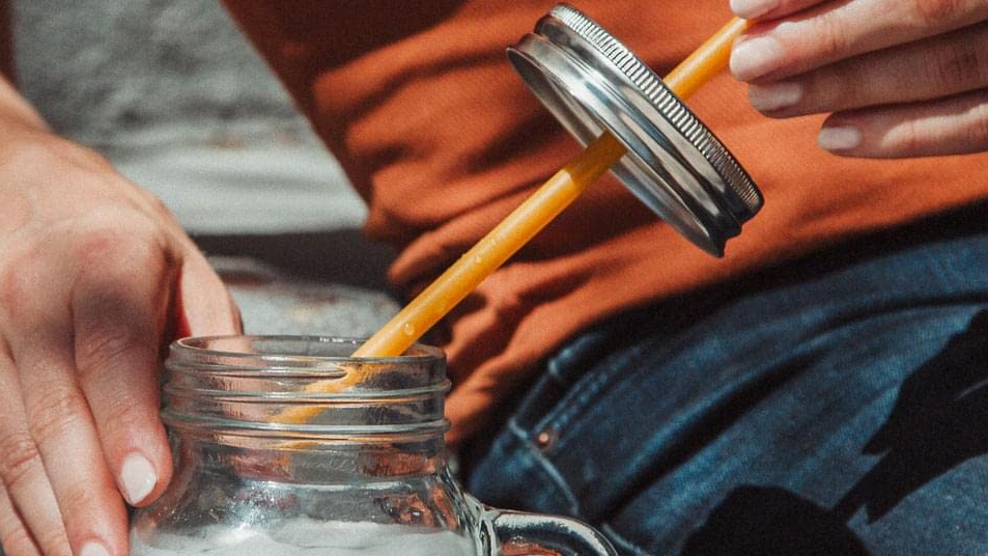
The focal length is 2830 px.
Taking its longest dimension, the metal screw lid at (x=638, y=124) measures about 6.4 cm.
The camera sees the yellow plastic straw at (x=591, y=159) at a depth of 65.0 cm.
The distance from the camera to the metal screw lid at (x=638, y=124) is 62.8 cm.
